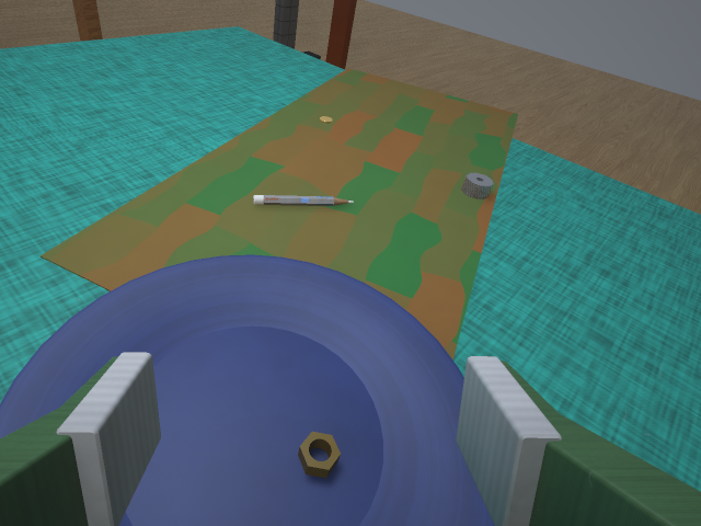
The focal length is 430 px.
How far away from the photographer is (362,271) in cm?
37.1

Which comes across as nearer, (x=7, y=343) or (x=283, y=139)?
(x=7, y=343)

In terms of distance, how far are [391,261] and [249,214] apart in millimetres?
140

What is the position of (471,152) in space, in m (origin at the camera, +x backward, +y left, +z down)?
(-0.603, -0.161, -0.149)

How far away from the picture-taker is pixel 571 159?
2.346m

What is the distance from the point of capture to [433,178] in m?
0.527

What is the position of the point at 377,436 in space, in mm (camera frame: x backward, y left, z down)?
(-254, -15, 101)

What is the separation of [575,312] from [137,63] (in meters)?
0.699

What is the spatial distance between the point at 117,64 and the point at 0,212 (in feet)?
1.344

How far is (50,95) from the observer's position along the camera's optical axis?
52.3 cm

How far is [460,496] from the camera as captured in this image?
0.733ft

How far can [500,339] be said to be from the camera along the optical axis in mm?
343

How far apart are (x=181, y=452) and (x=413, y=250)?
0.262m

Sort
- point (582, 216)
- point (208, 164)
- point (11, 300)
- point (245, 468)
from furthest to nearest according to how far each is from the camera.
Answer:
1. point (582, 216)
2. point (208, 164)
3. point (11, 300)
4. point (245, 468)

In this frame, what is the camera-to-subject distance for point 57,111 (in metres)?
0.495

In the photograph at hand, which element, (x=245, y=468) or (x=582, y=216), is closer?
(x=245, y=468)

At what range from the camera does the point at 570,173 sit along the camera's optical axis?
60.8cm
